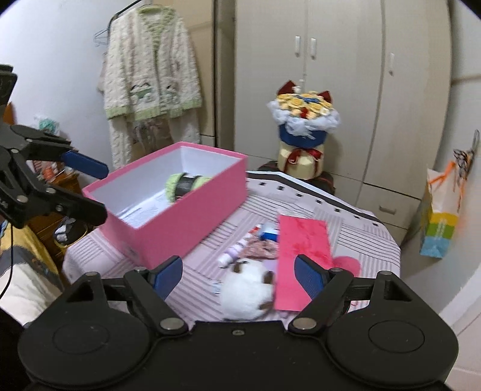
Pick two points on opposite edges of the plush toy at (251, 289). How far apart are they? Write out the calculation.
True size ~ 6.9 cm
Edge pixels: (220, 289), (274, 289)
Size in pixels = 274 - 220 = 54 px
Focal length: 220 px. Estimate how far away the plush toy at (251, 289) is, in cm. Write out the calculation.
Distance = focal length * true size / size in pixels = 220 * 6.9 / 54 = 28.1 cm
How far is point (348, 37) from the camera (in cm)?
66.3
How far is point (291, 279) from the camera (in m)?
0.29
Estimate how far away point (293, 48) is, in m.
0.81
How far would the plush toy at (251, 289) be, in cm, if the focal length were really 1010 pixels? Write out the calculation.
Distance = focal length * true size / size in pixels = 1010 * 6.9 / 54 = 129.1 cm
